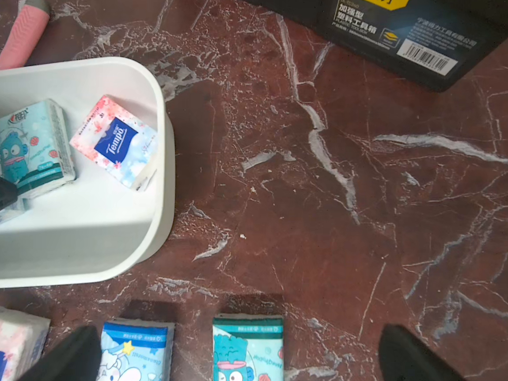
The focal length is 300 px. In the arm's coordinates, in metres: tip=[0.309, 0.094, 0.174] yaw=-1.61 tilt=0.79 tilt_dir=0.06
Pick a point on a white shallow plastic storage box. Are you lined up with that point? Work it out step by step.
White shallow plastic storage box: pixel (96, 249)
Spot straight below the gripper: (258, 301)
Error right in the picture ≈ -0.141 m
Error up in the picture ≈ 0.039 m
Picture right, in the arm's axes = (cos(yaw), sin(yaw)) = (cos(-1.61), sin(-1.61)) = (-0.039, -0.999)
Picture up, in the arm's axes = (-sin(yaw), cos(yaw)) = (0.999, -0.039)
Move = error right × picture right + error up × picture up = -0.141 × (-0.039, -0.999) + 0.039 × (0.999, -0.039) = (0.044, 0.139) m
New position = tip + move = (0.309, 0.094) + (0.044, 0.139) = (0.353, 0.233) m
Length of the move = √(0.044² + 0.139²) = 0.146 m
Lined up (within 0.02 m)? 0.146 ≥ 0.02, so no
